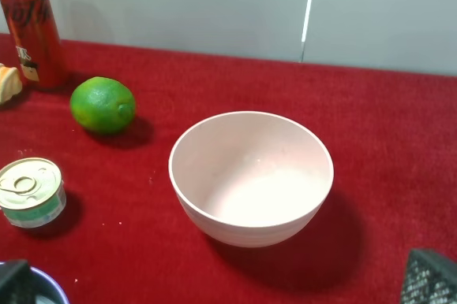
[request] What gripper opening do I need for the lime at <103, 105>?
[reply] Just about 0.073 m.
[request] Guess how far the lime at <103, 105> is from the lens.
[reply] I'd estimate 0.527 m.
